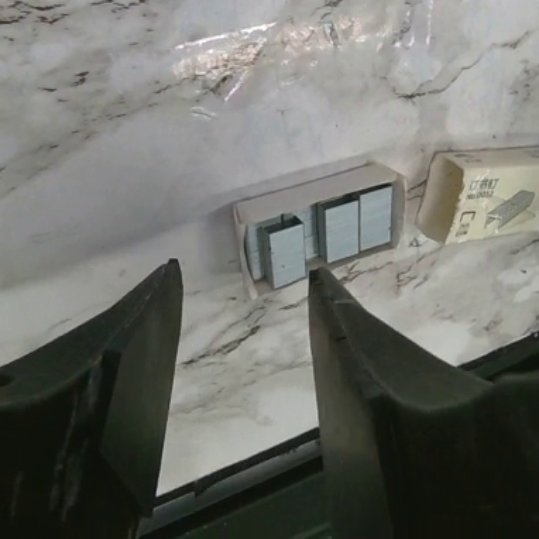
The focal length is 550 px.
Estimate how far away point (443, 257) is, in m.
0.23
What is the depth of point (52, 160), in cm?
14.7
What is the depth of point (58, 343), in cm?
9.1
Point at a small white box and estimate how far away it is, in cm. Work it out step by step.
Position in the image: (484, 194)
Endpoints: (492, 149), (497, 234)
Apparent size = sqrt((497 - 492)^2 + (234 - 149)^2) = 85 px
Actual size ≈ 3.2 cm
Depth = focal length * actual size / apparent size = 550 * 3.2 / 85 = 20.7 cm
